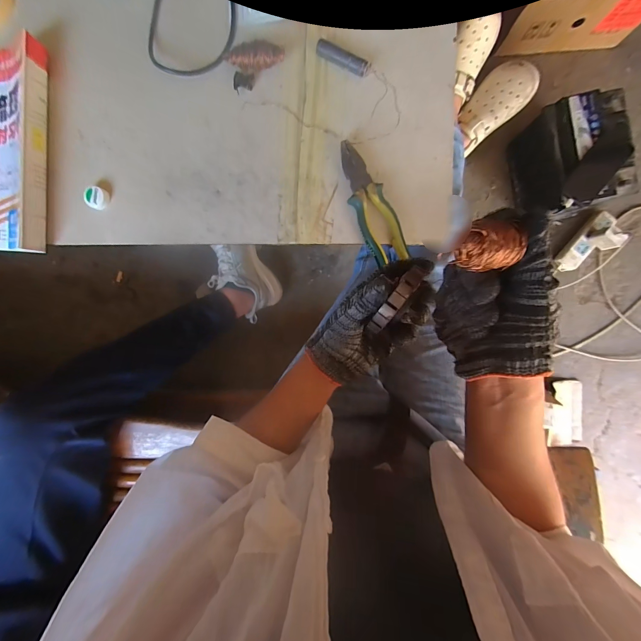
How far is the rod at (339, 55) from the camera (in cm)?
42.4
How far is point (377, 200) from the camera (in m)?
0.425
